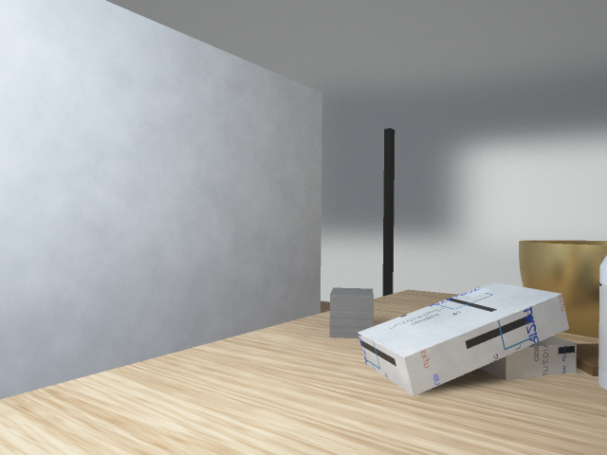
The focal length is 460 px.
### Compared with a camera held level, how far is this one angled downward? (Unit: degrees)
0

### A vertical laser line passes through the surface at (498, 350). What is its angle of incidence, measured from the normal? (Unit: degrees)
90

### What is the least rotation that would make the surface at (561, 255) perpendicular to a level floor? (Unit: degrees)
1

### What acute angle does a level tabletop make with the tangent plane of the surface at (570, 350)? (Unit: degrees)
90

